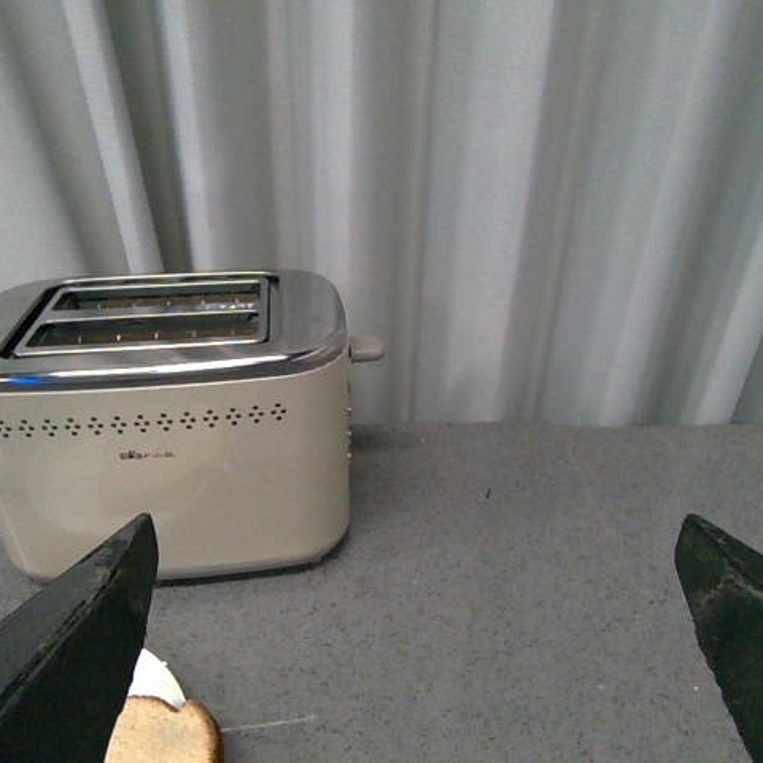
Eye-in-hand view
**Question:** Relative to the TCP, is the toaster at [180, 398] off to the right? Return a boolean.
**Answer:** false

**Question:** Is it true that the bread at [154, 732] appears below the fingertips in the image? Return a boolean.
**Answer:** true

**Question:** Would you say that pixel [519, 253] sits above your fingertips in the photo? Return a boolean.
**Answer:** true

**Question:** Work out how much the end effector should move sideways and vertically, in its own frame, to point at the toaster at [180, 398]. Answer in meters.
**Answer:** left: 0.107 meters / down: 0.116 meters

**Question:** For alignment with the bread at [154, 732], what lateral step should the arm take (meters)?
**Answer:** left: 0.112 meters

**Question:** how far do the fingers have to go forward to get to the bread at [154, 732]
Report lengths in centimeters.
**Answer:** 11.9 centimeters

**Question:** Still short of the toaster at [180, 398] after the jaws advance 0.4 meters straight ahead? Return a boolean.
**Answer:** false

